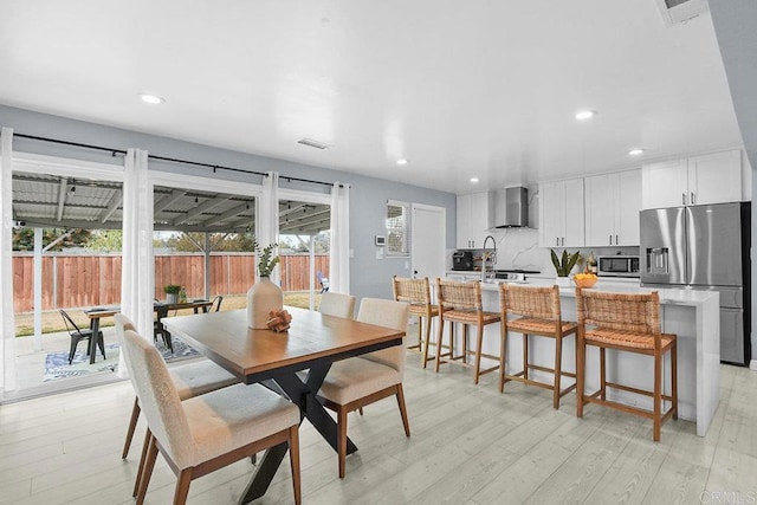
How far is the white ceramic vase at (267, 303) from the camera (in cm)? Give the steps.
Opposite edges: (265, 276), (265, 329)
Physical span ≈ 31.5 cm
Apparent span = 329 - 276 = 53 px
Focal length ≈ 380 px
Distance = focal length × physical span / apparent span = 380 × 31.5 / 53 = 225.8 cm
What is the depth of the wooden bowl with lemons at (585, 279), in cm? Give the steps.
Opposite edges: (573, 280), (597, 279)
Physical span ≈ 20.9 cm
Apparent span = √((597 - 573)² + (280 - 279)²) = 24 px
Distance = focal length × physical span / apparent span = 380 × 20.9 / 24 = 330.9 cm
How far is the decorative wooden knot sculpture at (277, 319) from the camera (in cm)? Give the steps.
Opposite edges: (267, 321), (291, 321)
Physical span ≈ 14.2 cm
Apparent span = 291 - 267 = 24 px
Distance = focal length × physical span / apparent span = 380 × 14.2 / 24 = 224.8 cm
